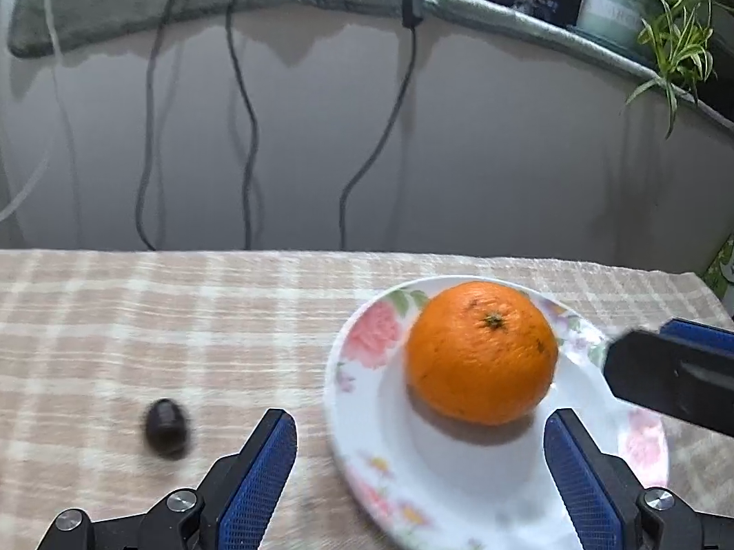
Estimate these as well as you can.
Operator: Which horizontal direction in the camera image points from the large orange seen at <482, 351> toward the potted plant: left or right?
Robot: right
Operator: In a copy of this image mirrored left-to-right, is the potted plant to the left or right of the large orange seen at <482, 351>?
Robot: left
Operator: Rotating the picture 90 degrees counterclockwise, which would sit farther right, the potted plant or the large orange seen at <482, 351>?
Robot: the large orange
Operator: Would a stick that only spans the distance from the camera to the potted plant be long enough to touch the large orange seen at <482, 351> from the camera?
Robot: yes
